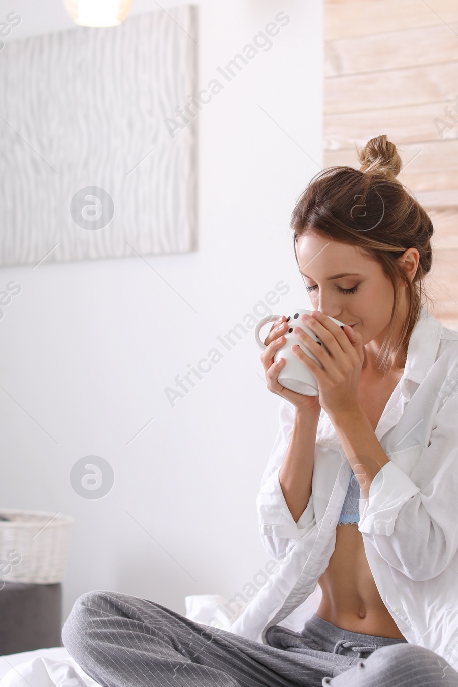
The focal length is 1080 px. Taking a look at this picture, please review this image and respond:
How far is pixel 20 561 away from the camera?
9.55 feet

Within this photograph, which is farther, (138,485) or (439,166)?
(138,485)

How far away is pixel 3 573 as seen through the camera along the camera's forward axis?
2.92 metres

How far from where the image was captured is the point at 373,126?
266 centimetres

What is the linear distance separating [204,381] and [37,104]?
1.10 meters

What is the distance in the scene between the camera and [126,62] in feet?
10.6

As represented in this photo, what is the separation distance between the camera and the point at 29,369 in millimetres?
3483

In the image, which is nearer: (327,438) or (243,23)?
(327,438)

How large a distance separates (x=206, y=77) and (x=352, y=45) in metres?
0.52

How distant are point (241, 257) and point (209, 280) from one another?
4.9 inches

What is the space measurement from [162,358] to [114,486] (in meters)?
0.43

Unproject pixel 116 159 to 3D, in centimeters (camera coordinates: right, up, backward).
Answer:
(-34, 56, -327)

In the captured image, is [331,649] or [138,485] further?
[138,485]

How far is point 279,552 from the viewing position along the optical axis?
65.0 inches

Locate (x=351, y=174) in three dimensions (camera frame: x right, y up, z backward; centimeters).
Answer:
(18, 25, -161)

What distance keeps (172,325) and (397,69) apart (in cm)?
99

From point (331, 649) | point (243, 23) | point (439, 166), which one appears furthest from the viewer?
point (243, 23)

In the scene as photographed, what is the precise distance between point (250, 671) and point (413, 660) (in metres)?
0.37

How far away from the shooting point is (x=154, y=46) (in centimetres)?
316

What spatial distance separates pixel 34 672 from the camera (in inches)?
63.2

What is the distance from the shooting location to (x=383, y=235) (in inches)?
62.4

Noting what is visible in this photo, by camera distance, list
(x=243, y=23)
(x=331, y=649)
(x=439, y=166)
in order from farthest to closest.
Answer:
(x=243, y=23) > (x=439, y=166) > (x=331, y=649)

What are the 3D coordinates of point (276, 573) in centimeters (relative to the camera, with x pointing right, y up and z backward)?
(7, -35, -163)
